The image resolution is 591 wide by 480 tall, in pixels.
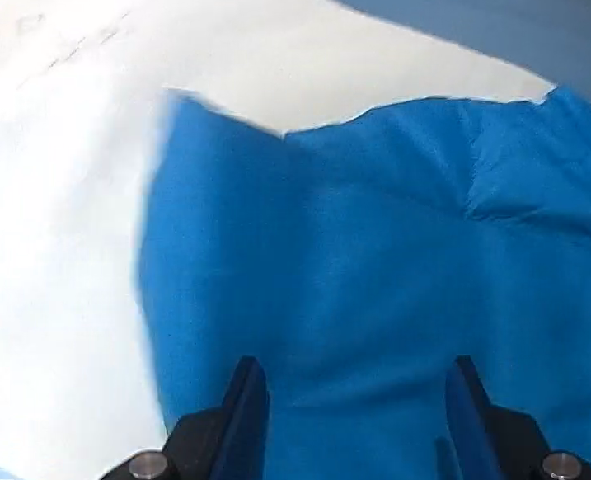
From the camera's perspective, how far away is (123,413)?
180 millimetres

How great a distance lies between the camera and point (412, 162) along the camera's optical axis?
0.780 ft

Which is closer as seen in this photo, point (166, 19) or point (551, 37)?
point (166, 19)

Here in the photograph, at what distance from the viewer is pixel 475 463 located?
0.087 m

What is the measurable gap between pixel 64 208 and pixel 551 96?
307 mm

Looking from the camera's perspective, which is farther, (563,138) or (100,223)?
(563,138)

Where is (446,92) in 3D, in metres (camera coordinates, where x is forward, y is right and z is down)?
(0.298, 0.093, -0.094)

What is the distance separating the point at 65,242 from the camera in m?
0.214

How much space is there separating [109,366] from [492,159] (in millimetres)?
212

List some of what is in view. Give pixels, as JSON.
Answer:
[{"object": "bright blue puffer jacket", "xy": [502, 302]}]

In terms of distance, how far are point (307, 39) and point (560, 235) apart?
19.4 centimetres

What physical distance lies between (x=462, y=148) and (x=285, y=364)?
0.153 metres

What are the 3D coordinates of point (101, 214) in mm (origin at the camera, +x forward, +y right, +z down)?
(223, -91, -12)

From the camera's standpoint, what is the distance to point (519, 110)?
0.918 ft

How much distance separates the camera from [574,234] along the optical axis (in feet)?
0.797

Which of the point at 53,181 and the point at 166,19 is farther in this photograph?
the point at 166,19

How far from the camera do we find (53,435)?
0.170m

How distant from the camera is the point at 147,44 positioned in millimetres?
285
